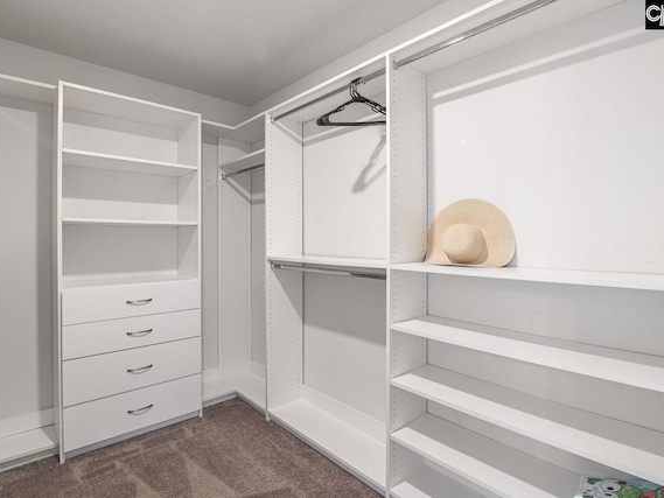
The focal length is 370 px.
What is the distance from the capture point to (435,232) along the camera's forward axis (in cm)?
184

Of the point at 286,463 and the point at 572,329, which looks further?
the point at 286,463

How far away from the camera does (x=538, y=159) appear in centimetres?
157

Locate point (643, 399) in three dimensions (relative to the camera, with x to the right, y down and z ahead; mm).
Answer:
(1097, 531, 1334)

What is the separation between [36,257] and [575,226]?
2.98 m

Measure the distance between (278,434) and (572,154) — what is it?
86.9 inches

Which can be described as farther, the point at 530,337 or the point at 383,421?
the point at 383,421

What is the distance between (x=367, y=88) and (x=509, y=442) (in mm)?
1885

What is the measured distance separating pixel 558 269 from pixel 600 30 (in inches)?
35.5

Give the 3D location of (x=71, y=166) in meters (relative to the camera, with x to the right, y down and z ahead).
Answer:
(-1.73, -0.55, 2.47)

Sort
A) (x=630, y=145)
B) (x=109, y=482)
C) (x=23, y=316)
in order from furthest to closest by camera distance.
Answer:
(x=23, y=316) > (x=109, y=482) > (x=630, y=145)

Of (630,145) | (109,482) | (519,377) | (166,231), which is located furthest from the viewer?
(166,231)

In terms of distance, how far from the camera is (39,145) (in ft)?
7.77

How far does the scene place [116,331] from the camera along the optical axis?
225 cm

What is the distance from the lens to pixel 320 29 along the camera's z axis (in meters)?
2.17

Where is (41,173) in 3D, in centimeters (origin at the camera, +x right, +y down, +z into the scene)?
(-186, -49, 238)

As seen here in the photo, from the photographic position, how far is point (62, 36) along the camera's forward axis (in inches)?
87.8

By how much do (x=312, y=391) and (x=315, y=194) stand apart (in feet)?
4.60

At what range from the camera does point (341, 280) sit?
247 centimetres

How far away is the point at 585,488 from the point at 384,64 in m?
1.89

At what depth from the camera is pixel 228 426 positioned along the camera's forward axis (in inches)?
97.9

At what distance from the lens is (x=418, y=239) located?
6.10 feet

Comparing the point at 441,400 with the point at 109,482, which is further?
the point at 109,482
